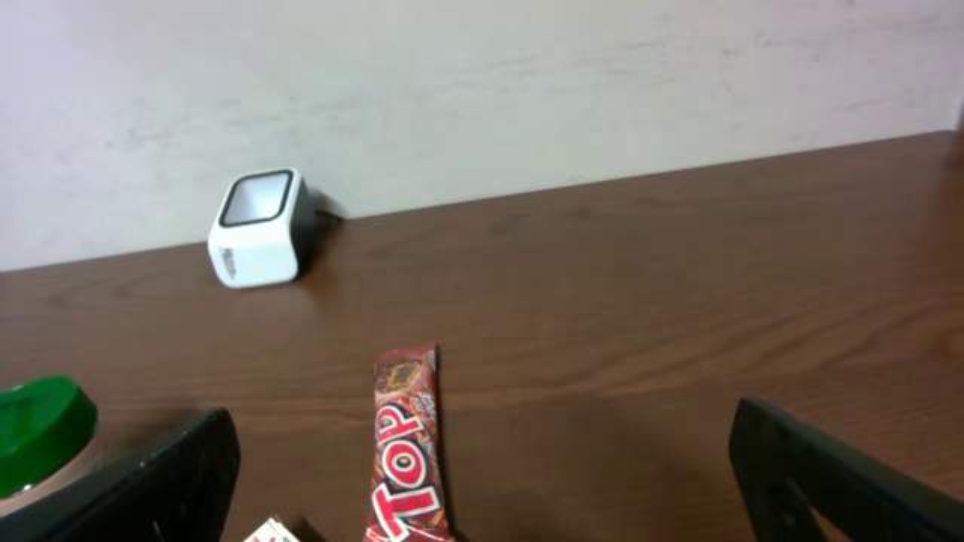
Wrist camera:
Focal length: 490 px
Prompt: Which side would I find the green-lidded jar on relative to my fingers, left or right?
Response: left

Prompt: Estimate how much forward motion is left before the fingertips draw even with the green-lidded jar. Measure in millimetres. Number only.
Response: 126

